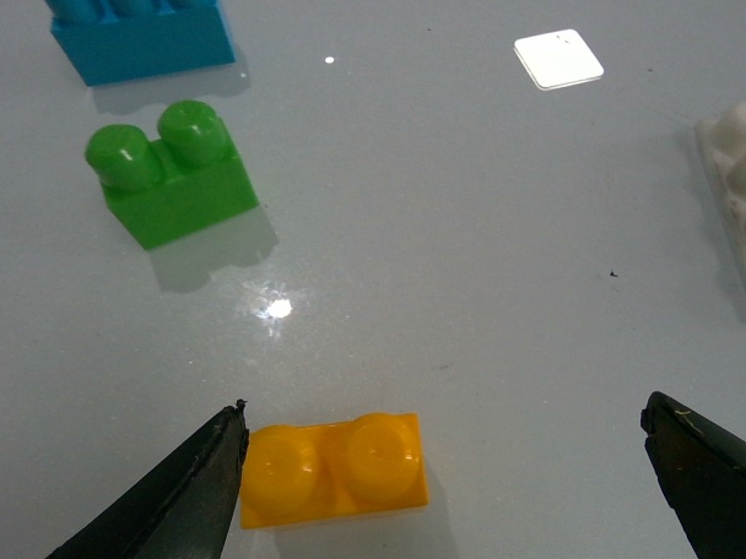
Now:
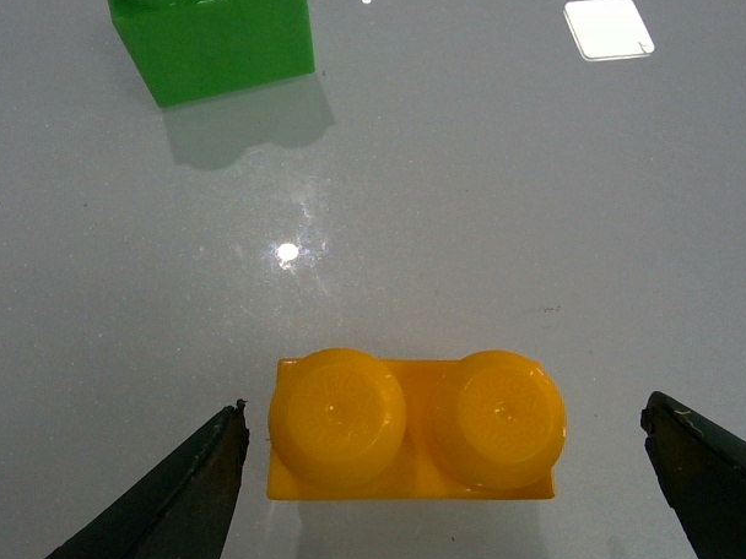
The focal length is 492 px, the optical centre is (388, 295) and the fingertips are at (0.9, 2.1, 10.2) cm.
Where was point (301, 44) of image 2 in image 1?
[244, 192]
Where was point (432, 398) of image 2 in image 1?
[336, 448]
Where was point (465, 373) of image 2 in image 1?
[353, 430]
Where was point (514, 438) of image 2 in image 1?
[382, 468]
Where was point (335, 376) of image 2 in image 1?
[270, 444]
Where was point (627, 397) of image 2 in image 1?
[504, 426]
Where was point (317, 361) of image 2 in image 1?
[258, 435]
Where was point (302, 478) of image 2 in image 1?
[259, 511]
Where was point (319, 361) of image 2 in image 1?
[260, 435]
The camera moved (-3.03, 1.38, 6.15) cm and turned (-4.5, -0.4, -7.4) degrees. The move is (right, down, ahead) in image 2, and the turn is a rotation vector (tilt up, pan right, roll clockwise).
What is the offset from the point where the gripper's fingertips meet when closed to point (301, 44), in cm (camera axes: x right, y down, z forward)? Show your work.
Same point in image 1: (244, 192)
Lens distortion: small
With the camera's turn undone = (244, 192) rotated by (4.5, 0.4, 7.4) degrees = (262, 133)
Shift in y = 133 - 44 = 89 px
Pixels from centre = 133 - 295 = -162 px
Depth = (focal length * move down - pixels from centre * move ahead) / shift = (492 * 1.38 - (-162) * 6.15) / 89 = (678.96 - (-996.3)) / 89 = 1675.26 / 89 = 18.8 cm
Right of the camera = (x - centre x) * depth / focal length = (301 - 388) * 18.8 / 492 = -3.3 cm
Down from the camera = (y - centre y) * depth / focal length = (44 - 295) * 18.8 / 492 = -9.6 cm
Offset = (right, down, depth) - fingertips = (-3.3, -9.6, 18.8) - (0.9, 2.1, 10.2) = (-4.2, -11.7, 8.6) cm
Between the fingers? no
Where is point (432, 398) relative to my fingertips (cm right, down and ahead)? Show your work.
Same point in image 1: (336, 448)
Lens distortion: small
With the camera's turn undone = (336, 448) rotated by (4.5, 0.4, 7.4) degrees = (324, 399)
Shift in x = 324 - 432 = -108 px
Pixels from centre = 324 - 388 = -64 px
Depth = (focal length * move right - pixels from centre * move ahead) / shift = (492 * (-3.03) - (-64) * 6.15) / (-108) = (-1490.76 - (-393.6)) / (-108) = -1097.16 / (-108) = 10.2 cm
Right of the camera = (x - centre x) * depth / focal length = (432 - 388) * 10.2 / 492 = 0.9 cm
Down from the camera = (y - centre y) * depth / focal length = (398 - 295) * 10.2 / 492 = 2.1 cm
Offset = (right, down, depth) - fingertips = (0.9, 2.1, 10.2) - (0.9, 2.1, 10.2) = (0.0, 0.0, 0.0) cm
Between the fingers? yes
